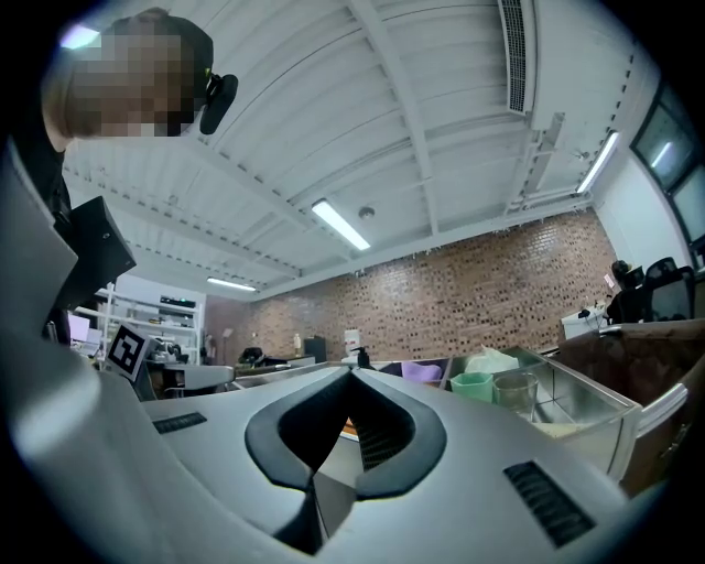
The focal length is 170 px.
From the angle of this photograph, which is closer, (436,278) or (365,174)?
(365,174)

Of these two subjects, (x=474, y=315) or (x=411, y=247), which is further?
(x=411, y=247)

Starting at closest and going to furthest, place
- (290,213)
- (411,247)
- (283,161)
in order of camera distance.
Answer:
(283,161), (290,213), (411,247)

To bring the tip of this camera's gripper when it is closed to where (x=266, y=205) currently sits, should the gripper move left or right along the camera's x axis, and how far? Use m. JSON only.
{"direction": "left", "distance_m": 1.286}

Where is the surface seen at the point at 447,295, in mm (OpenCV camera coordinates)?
(2256, 302, 3247)

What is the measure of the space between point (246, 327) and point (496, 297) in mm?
8739

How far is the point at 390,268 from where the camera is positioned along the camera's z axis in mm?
4120

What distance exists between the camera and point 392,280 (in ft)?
13.157

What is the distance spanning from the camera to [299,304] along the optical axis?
17.791 feet

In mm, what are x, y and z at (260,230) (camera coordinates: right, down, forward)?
(-1907, -1172, 3467)

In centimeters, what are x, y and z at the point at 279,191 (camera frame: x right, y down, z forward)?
(-111.3, -156.5, 253.6)

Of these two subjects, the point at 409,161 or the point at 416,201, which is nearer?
the point at 409,161

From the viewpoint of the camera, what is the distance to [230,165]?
1.816 m

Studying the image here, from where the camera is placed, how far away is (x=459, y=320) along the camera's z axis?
9.808 ft

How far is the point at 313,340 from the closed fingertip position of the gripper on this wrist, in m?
4.445

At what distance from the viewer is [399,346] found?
3499 mm

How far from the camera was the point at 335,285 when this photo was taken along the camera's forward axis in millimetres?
4865

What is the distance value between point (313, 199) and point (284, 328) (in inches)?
172.64

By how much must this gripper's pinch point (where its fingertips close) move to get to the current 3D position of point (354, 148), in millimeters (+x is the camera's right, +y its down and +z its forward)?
(151, -1947, 1858)

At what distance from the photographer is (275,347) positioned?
548.6cm

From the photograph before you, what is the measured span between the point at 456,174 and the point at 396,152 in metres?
1.271

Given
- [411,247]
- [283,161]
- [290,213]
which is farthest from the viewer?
[411,247]

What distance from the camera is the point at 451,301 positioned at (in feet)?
10.449

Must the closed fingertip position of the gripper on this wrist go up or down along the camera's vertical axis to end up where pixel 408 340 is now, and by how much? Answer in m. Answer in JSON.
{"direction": "down", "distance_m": 1.263}

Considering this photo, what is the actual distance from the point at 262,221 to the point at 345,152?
2198mm

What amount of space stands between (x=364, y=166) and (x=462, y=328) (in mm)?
3545

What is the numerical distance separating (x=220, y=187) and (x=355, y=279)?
12.166ft
